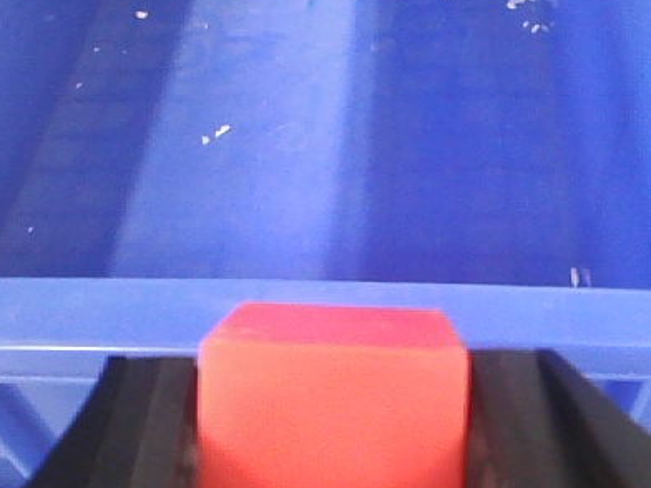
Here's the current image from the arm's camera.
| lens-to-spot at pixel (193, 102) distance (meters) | 0.519 |
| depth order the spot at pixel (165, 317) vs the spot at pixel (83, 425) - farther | spot at pixel (165, 317) |
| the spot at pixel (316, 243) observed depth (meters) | 0.440 |
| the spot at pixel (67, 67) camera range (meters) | 0.536 |
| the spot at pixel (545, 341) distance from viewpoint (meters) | 0.201 |
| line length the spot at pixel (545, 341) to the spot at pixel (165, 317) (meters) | 0.096 |
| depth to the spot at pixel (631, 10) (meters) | 0.328 |
